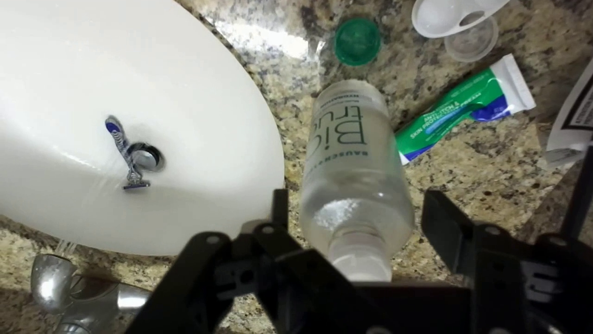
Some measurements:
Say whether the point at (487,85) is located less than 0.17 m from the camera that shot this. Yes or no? No
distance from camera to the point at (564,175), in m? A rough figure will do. 0.27 m
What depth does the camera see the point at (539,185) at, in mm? 282 mm
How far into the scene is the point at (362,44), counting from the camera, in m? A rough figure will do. 0.23 m
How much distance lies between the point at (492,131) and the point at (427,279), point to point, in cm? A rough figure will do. 18 cm
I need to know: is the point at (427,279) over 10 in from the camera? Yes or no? Yes
